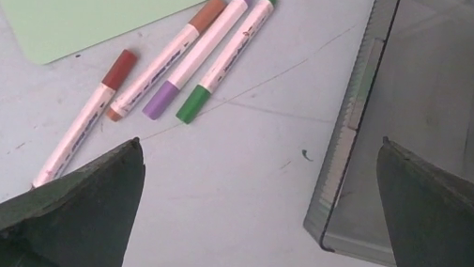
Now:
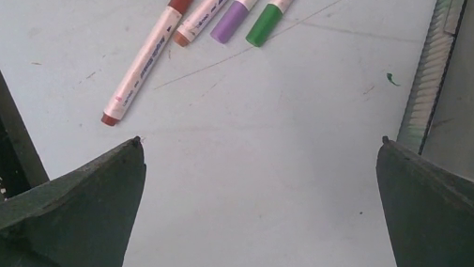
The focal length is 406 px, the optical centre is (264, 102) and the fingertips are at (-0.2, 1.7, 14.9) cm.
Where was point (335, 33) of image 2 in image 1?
[258, 112]
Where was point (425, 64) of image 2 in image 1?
[334, 145]
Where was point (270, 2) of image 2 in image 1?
[200, 83]
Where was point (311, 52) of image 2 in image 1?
[235, 129]
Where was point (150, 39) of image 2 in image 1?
[83, 113]
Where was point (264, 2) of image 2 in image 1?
[194, 82]
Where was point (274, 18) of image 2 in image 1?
[203, 98]
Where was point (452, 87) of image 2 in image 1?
[357, 162]
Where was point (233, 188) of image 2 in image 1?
[158, 255]
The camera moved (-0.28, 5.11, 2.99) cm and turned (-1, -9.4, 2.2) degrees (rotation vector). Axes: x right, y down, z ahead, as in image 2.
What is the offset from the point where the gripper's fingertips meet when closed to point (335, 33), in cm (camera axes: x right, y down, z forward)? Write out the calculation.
Match in image 1: (258, 112)
Lens distortion: small
With the camera's turn undone = (258, 112) rotated by (1, 9.4, -2.2) degrees = (325, 104)
Disparity in y = 104 - 33 = 71 px
Pixels from centre = 104 - 102 = 2 px
Depth = (focal length * move down - pixels from centre * move ahead) / disparity = (406 * 5.11 - 2 * 2.99) / 71 = (2074.66 - 5.98) / 71 = 2068.68 / 71 = 29.1 cm
Right of the camera = (x - centre x) * depth / focal length = (335 - 264) * 29.1 / 406 = 5.1 cm
Down from the camera = (y - centre y) * depth / focal length = (33 - 102) * 29.1 / 406 = -4.9 cm
From the fingertips = (right, down, depth) - fingertips = (5.1, -4.9, 29.1) - (-0.2, 1.7, 14.9) = (5.3, -6.6, 14.2) cm
If I closed now, would that point be between the fingertips? no
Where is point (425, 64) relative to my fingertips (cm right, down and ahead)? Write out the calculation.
Match in image 1: (334, 145)
Lens distortion: small
With the camera's turn undone = (334, 145) rotated by (1, 9.4, -2.2) degrees = (407, 135)
Disparity in y = 135 - 64 = 71 px
Pixels from centre = 135 - 102 = 33 px
Depth = (focal length * move down - pixels from centre * move ahead) / disparity = (406 * 5.11 - 33 * 2.99) / 71 = (2074.66 - 98.67) / 71 = 1975.99 / 71 = 27.8 cm
Right of the camera = (x - centre x) * depth / focal length = (425 - 264) * 27.8 / 406 = 11.0 cm
Down from the camera = (y - centre y) * depth / focal length = (64 - 102) * 27.8 / 406 = -2.6 cm
From the fingertips = (right, down, depth) - fingertips = (11.0, -2.6, 27.8) - (-0.2, 1.7, 14.9) = (11.2, -4.3, 12.9) cm
If I closed now, would that point be between the fingertips? no
